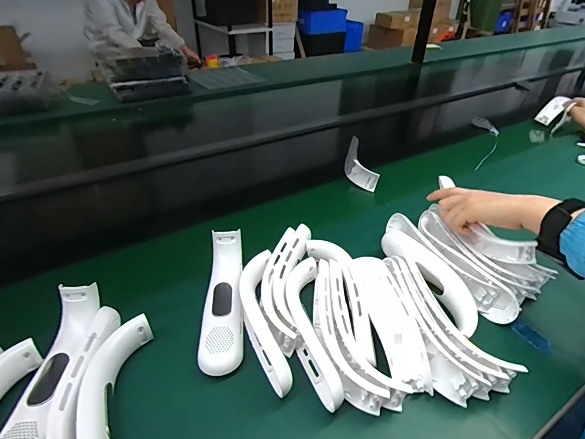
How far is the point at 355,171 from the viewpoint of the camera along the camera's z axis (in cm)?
78.2

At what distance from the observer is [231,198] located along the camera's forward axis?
1607 mm

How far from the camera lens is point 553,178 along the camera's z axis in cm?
83.9

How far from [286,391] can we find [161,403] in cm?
14.3

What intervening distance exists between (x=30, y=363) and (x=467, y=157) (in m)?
0.946

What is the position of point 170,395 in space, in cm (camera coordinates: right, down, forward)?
(-13.7, 19.8, 39.2)

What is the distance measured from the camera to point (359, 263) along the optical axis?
50.2cm

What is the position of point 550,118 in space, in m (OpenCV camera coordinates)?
(0.799, -0.314, 1.083)

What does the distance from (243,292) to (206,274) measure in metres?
0.087

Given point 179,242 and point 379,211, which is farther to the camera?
point 379,211

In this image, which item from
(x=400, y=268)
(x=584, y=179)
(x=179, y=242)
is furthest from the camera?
(x=584, y=179)

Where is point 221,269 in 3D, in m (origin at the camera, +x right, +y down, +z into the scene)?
(-0.102, 0.071, 0.499)

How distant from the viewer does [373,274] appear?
480mm

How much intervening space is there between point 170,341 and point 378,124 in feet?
5.451

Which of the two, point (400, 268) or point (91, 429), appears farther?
point (400, 268)

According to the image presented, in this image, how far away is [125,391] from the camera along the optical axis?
1.287ft

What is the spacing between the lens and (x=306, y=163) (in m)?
1.702

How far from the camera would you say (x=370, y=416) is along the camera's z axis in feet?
1.196

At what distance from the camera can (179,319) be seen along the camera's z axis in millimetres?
466

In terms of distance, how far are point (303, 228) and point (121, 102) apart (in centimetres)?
99.6

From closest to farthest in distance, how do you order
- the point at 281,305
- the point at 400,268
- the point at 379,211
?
the point at 281,305
the point at 400,268
the point at 379,211

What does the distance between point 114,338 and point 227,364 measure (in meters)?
0.129
